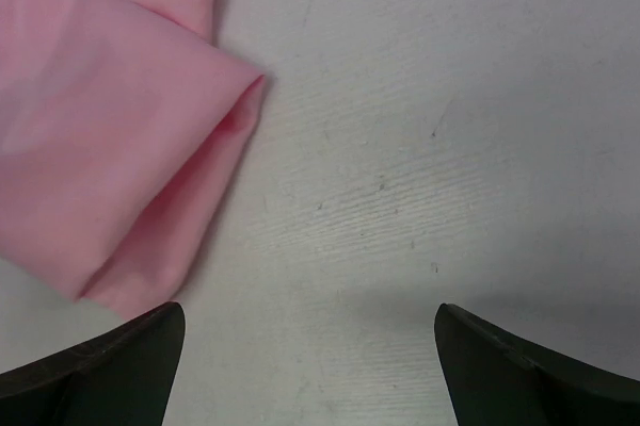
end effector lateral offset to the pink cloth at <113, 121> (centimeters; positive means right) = -12
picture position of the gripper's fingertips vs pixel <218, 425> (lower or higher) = higher
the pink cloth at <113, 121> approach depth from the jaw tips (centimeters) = 14
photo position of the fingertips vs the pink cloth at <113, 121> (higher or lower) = lower
